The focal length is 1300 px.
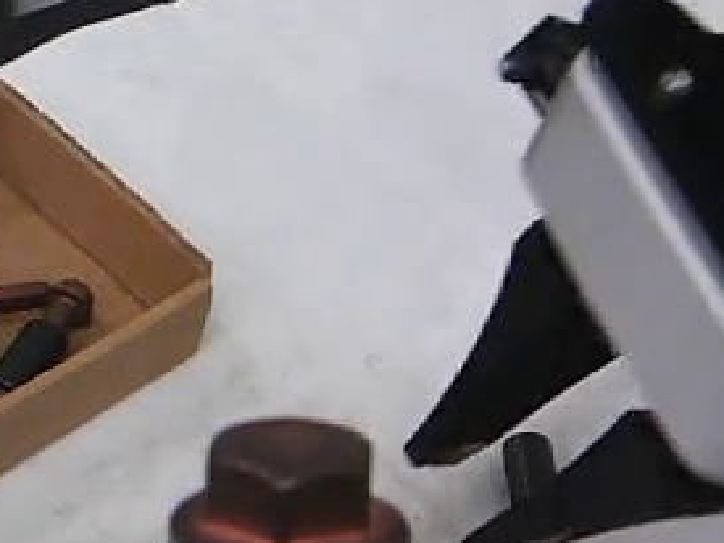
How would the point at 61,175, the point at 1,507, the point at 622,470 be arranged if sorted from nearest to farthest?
the point at 622,470 < the point at 1,507 < the point at 61,175

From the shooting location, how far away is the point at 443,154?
2.019 ft

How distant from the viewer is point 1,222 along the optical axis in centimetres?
52.3

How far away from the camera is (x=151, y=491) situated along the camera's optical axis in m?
0.448

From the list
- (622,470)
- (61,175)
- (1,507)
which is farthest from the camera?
(61,175)

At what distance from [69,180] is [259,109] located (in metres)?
0.128

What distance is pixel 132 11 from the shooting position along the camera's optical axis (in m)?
0.653

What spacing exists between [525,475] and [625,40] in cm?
28.2

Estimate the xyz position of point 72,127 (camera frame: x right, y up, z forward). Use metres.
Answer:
(-0.130, 0.065, 0.576)

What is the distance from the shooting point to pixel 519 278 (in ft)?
0.960

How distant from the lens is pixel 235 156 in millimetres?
586

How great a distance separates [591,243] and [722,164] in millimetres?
23

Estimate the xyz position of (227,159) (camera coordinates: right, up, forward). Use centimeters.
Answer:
(-6.1, 5.1, 58.4)

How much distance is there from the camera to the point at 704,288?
7.51 inches

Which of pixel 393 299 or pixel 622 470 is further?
pixel 393 299

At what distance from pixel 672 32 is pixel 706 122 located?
1.8cm

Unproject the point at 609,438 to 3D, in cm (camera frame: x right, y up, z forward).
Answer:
(5.1, -3.5, 27.7)

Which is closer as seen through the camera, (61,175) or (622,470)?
(622,470)

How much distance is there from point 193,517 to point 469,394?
207 mm

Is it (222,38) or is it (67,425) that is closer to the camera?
(67,425)

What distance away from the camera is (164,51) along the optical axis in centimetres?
63.2

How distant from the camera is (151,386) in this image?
48.2 cm

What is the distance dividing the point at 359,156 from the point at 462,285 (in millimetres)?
89
